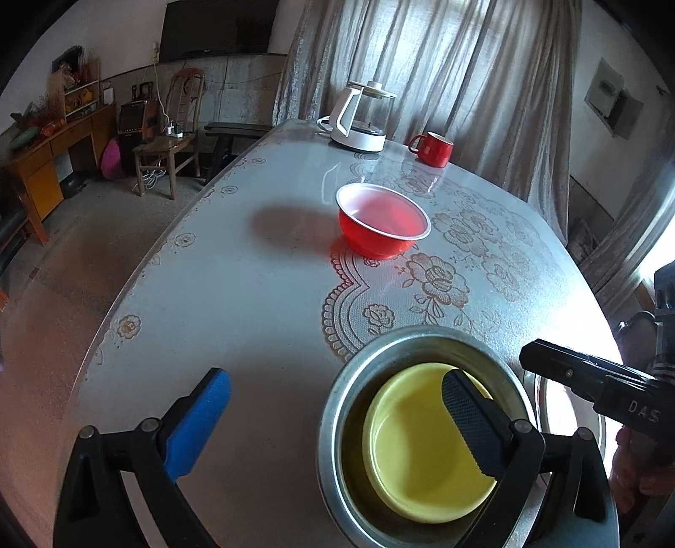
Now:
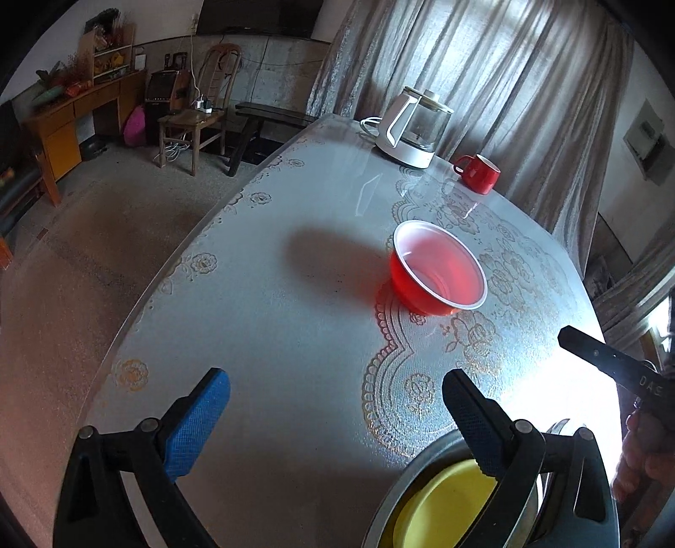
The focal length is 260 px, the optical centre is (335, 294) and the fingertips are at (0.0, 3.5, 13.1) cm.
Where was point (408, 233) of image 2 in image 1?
[352, 192]
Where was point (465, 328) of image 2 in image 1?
[421, 269]
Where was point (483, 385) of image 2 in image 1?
[447, 314]
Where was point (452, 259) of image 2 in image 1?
[395, 208]
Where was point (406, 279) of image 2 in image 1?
[353, 226]
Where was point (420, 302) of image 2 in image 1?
[370, 244]
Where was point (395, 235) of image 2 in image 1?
[338, 193]
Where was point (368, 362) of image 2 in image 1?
[326, 296]
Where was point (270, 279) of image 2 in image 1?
[239, 245]
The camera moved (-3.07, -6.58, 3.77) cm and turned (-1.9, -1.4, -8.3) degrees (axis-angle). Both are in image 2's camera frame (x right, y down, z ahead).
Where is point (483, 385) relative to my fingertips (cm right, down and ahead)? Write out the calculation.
Match in image 1: (447, 314)
Lens distortion: too large to triangulate
Estimated depth ≈ 23.8 cm
Right of the camera ≈ 16.2 cm
Down from the camera ≈ 9.9 cm
From the fingertips = (right, down, depth) - fingertips = (16.2, 9.9, 23.8) - (0.0, 3.5, 13.1) = (16.2, 6.4, 10.7) cm
Between the fingers? no
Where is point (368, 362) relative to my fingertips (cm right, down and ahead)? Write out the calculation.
Match in image 1: (326, 296)
Lens distortion: small
Without the rotation = (326, 296) rotated by (1.9, 1.4, 8.3) degrees = (333, 287)
Parallax in y = 287 - 362 = -75 px
Pixels from centre = 287 - 294 = -7 px
Depth = (focal length * move down - pixels from centre * move ahead) / parallax = (260 * (-6.58) - (-7) * 3.77) / (-75) = (-1710.8 - (-26.39)) / (-75) = -1684.41 / (-75) = 22.5 cm
Right of the camera ≈ 3.0 cm
Down from the camera ≈ 6.1 cm
From the fingertips = (right, down, depth) - fingertips = (3.0, 6.1, 22.5) - (0.0, 3.5, 13.1) = (3.0, 2.6, 9.4) cm
Between the fingers? no
